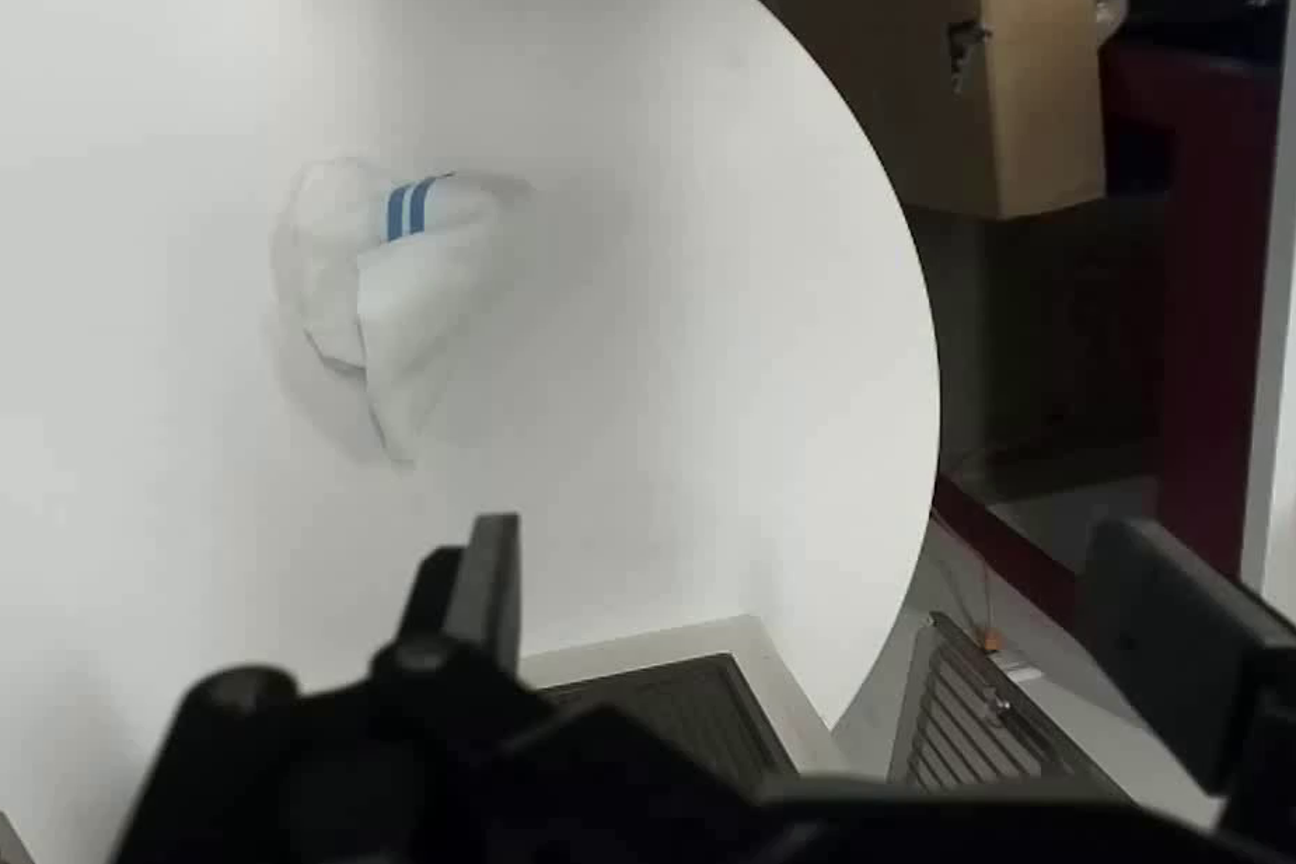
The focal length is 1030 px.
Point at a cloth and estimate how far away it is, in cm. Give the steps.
Location: (395, 259)
Edges: (280, 225), (463, 323)
Size in pixels = √((463 - 280)² + (323 - 225)²) = 208 px
Physical size ≈ 14.5 cm
Distance from the camera = focal length · physical size / size in pixels = 1030 · 14.5 / 208 = 71.8 cm
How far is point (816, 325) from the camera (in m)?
0.793
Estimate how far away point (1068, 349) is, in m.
1.745
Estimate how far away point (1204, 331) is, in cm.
102.4
